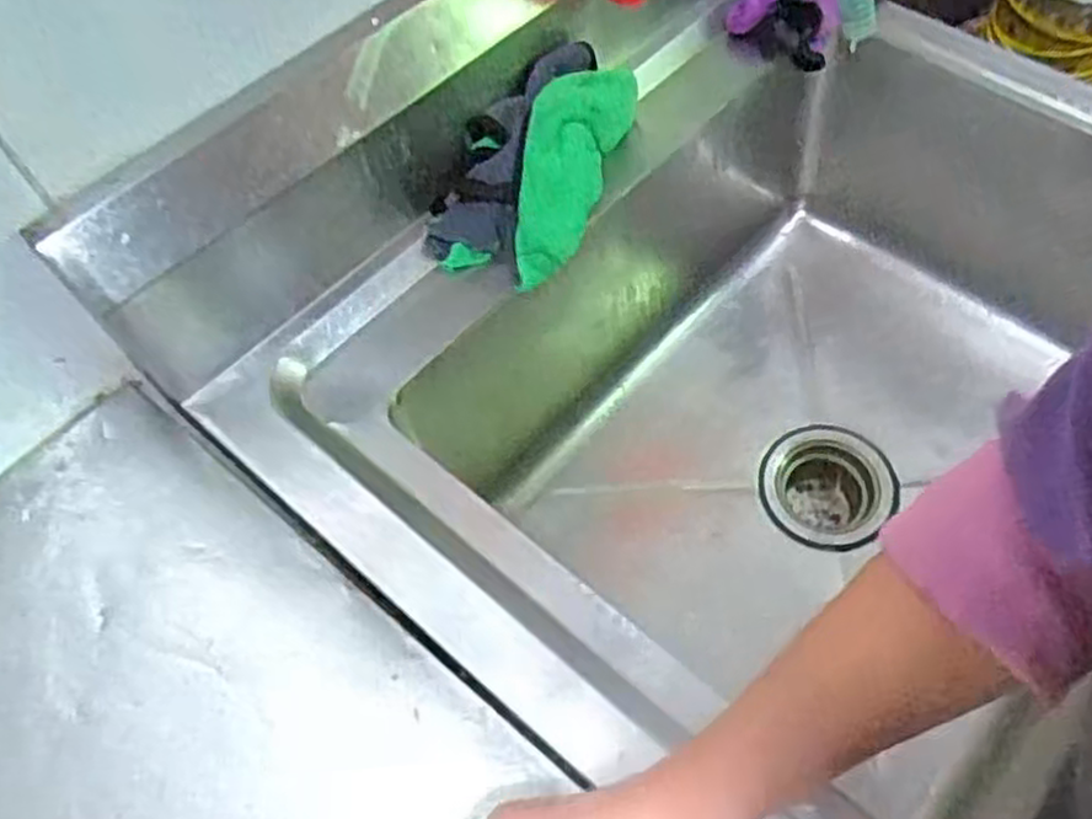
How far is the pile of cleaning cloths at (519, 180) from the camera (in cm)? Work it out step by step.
Edge pixels: (583, 42), (483, 267)
True size: about 17.6 cm
Size in pixels = sqrt((583 - 483)^2 + (267 - 42)^2) = 246 px
Focal length: about 910 px
Depth = focal length * true size / size in pixels = 910 * 17.6 / 246 = 65.1 cm
